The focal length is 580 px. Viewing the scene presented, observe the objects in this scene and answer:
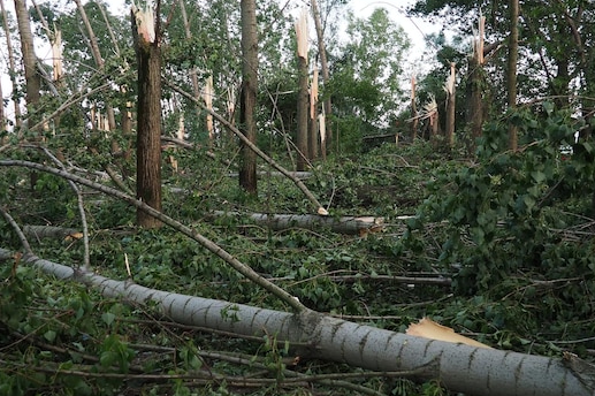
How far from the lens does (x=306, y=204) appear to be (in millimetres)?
7586

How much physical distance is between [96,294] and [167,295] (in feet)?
1.70

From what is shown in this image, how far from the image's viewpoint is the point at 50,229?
639 centimetres

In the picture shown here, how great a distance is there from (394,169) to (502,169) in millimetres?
6220

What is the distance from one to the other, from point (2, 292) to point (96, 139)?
17.0ft

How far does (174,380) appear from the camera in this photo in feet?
8.98

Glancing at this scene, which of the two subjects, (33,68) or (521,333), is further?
(33,68)

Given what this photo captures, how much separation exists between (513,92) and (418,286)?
16.9 ft

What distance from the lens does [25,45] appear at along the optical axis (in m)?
10.4

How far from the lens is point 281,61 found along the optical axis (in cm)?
3050

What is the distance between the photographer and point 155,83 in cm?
605

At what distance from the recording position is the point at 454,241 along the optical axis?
3.46 meters

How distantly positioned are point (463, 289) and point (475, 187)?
0.86m

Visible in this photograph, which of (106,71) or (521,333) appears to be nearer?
(521,333)

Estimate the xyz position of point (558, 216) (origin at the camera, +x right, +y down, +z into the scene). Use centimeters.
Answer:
(169, 12, 384)

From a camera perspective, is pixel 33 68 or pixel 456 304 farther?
pixel 33 68

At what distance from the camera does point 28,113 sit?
7991mm

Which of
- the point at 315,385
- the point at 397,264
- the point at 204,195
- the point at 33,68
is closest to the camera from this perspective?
the point at 315,385

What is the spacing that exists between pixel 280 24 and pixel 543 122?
433 inches

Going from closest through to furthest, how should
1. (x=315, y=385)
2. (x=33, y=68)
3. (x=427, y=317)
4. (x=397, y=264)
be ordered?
(x=315, y=385) < (x=427, y=317) < (x=397, y=264) < (x=33, y=68)

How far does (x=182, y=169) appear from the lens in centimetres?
904

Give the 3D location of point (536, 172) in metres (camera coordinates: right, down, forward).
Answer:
(1.23, -0.13, 3.04)

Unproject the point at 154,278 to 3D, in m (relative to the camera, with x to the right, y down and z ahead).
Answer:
(-1.05, 0.59, 4.27)
